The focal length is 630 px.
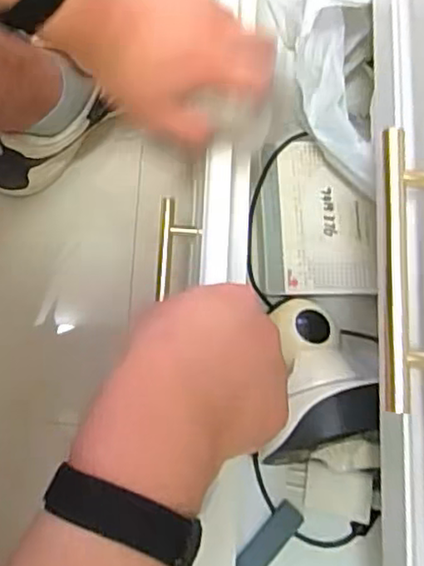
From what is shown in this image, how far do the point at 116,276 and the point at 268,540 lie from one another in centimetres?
55.7

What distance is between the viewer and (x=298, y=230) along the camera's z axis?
0.577 meters

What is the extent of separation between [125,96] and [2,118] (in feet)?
0.676

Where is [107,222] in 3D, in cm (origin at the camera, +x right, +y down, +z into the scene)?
(-18.2, -10.6, 109.2)

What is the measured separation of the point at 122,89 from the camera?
0.394 m

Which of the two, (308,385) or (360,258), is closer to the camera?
(308,385)

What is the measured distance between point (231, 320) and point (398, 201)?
0.372 feet

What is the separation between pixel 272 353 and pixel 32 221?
0.767 metres

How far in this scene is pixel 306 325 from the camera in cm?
54.7

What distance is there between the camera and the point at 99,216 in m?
1.092

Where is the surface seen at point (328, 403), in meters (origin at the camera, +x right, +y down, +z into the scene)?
(0.086, 0.087, 0.505)

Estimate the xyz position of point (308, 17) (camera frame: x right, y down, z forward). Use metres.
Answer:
(0.073, -0.198, 0.457)

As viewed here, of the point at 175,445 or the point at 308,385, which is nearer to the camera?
the point at 175,445

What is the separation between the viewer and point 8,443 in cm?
88.9

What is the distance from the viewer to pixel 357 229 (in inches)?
23.07

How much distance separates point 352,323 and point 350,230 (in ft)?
0.296

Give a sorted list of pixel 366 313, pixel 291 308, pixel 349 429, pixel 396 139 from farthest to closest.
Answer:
1. pixel 366 313
2. pixel 291 308
3. pixel 349 429
4. pixel 396 139

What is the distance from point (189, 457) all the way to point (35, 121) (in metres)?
0.392

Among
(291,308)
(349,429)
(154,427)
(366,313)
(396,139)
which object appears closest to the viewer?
(154,427)

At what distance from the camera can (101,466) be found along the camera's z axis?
0.297m

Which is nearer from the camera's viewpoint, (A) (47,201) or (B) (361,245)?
(B) (361,245)

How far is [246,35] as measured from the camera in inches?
15.71

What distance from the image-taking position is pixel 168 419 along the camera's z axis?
1.030 ft
